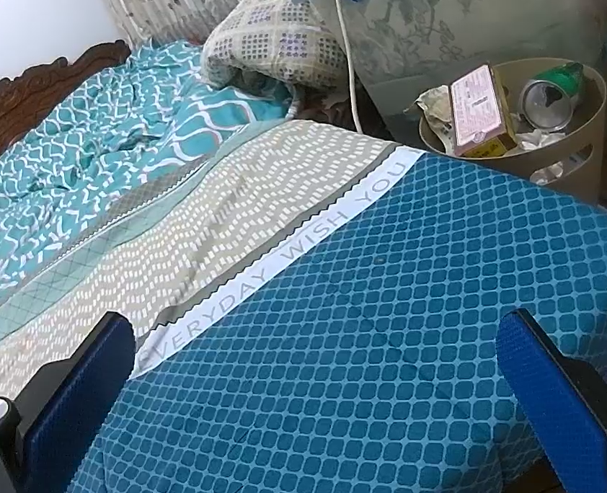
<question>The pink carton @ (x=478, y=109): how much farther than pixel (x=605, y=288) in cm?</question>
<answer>It's 19.4cm farther away.</answer>
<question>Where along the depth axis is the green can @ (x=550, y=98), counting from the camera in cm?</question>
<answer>The green can @ (x=550, y=98) sits about 36.6cm away.</answer>
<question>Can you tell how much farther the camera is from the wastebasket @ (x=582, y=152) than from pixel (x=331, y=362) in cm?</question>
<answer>The gap is 7.6cm.</answer>
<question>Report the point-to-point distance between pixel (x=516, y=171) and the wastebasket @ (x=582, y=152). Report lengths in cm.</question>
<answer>Roughly 7.4cm in a straight line.</answer>
